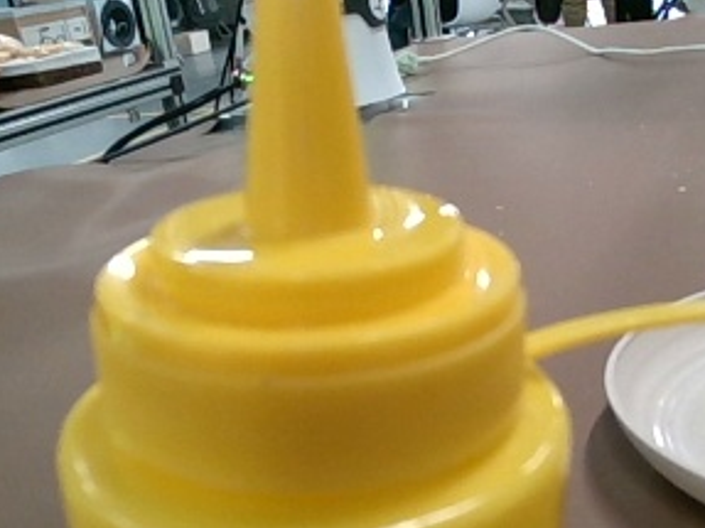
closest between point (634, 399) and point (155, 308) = point (155, 308)
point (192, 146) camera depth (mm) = 1049
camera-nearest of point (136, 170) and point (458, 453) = point (458, 453)
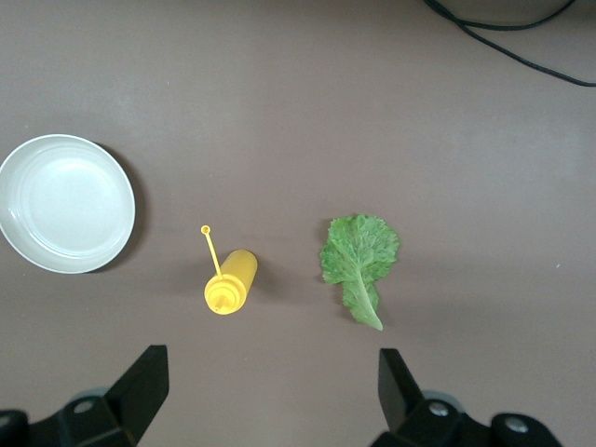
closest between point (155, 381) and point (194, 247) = point (155, 381)
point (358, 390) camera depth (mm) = 582
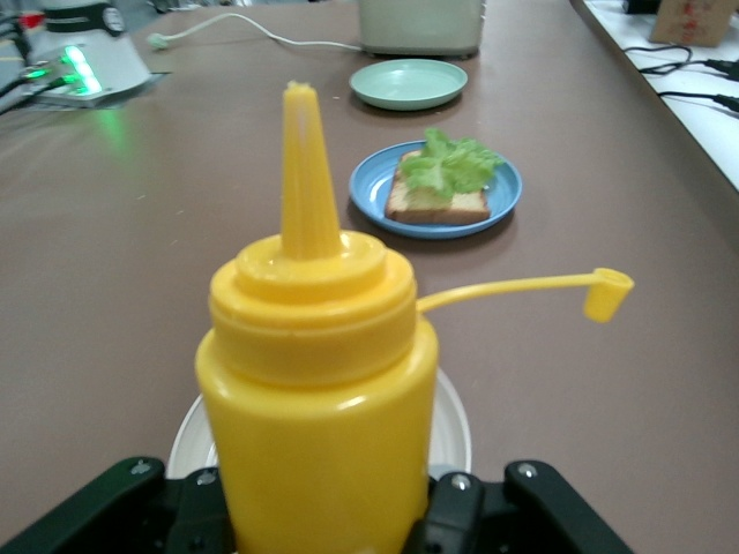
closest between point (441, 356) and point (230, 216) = point (441, 356)
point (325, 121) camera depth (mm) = 727
